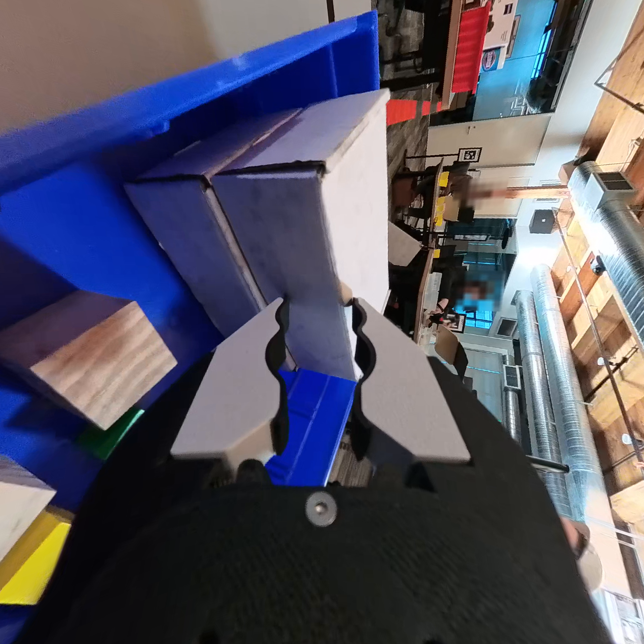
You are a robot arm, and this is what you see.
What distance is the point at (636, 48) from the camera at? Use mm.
4325 millimetres
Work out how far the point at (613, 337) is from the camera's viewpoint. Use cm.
415.2 centimetres
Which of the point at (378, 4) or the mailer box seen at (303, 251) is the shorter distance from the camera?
the mailer box seen at (303, 251)
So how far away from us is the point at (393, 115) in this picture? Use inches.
98.3 inches
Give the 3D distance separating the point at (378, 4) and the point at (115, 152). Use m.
3.426 metres
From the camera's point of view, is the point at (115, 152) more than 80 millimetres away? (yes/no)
yes
